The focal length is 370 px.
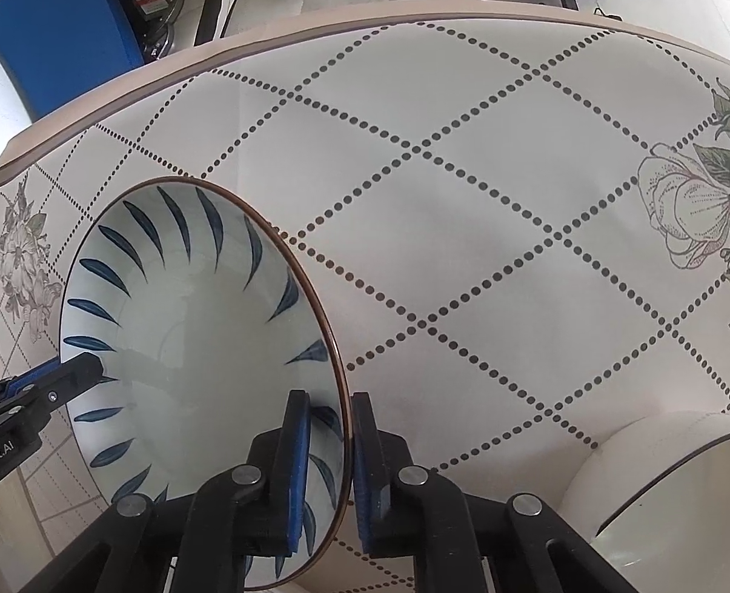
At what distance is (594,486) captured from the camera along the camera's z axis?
0.125 meters

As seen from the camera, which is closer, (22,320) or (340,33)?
(340,33)

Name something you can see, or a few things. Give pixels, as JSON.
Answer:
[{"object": "plain white bowl", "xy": [693, 507]}]

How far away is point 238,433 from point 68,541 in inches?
15.33

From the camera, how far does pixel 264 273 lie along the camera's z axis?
12.9 cm

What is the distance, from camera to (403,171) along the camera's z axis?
0.140 metres

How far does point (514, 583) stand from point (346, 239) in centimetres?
12.8

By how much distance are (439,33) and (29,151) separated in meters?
0.350

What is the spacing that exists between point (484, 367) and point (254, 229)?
0.098 metres

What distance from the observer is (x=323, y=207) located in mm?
149

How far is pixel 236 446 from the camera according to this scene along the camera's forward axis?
0.148 meters

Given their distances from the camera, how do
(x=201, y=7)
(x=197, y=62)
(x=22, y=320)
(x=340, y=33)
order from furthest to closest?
(x=201, y=7) → (x=22, y=320) → (x=197, y=62) → (x=340, y=33)

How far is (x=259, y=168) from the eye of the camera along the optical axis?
6.13 inches

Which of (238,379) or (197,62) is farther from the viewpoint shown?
(197,62)

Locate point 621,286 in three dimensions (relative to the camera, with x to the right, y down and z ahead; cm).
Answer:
(10.0, -0.4, 12.0)

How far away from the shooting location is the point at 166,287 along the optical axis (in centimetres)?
15.3

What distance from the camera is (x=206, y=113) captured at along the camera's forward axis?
161 millimetres

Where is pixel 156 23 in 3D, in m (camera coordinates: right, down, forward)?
(-0.394, -0.554, 0.509)
